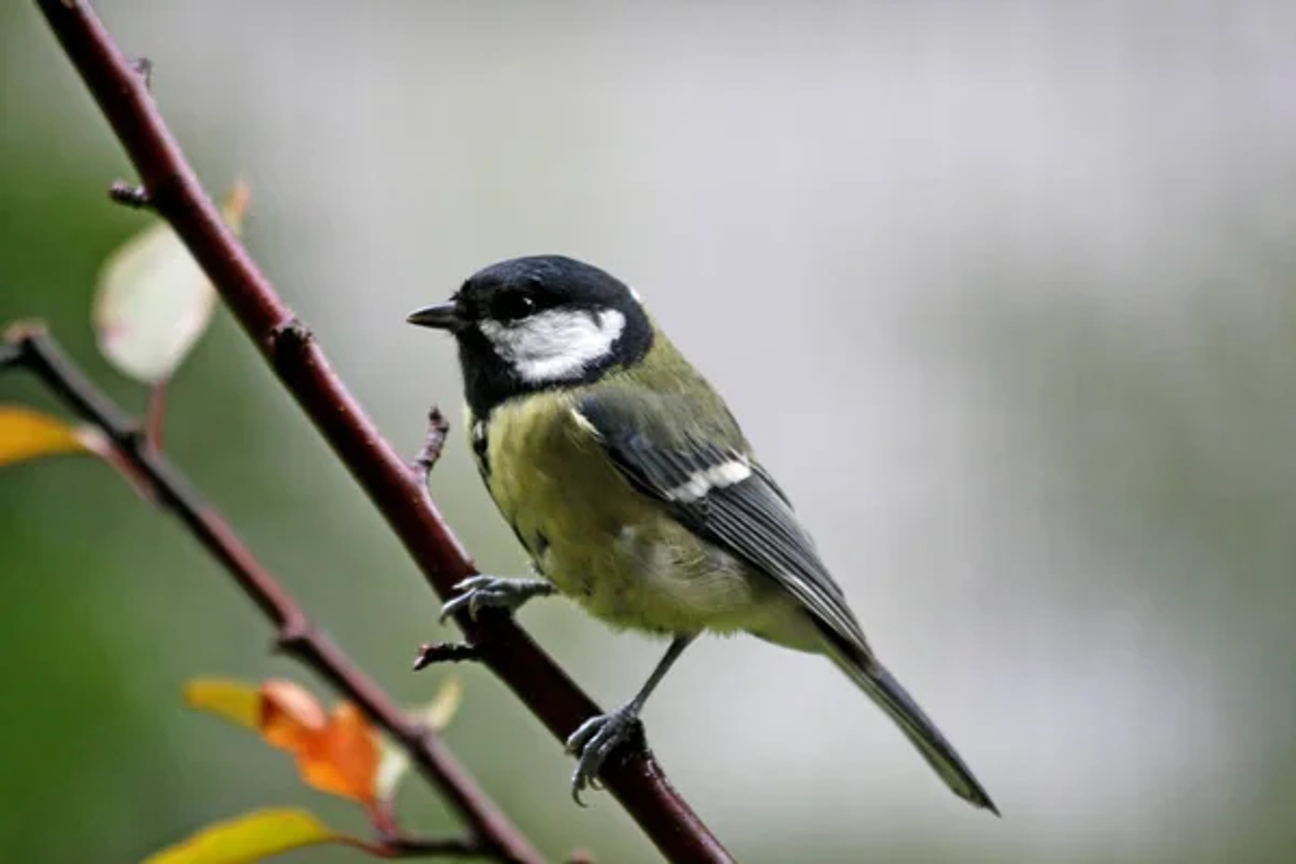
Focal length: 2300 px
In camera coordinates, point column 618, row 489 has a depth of 37.3 centimeters.
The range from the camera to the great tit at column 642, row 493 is 37.6 centimeters.
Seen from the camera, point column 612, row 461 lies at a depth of 37.5 centimeters.
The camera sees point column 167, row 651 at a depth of 49.7 centimeters.
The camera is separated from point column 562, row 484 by 36.7 centimeters.
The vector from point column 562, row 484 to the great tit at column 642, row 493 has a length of 1.6 centimeters.
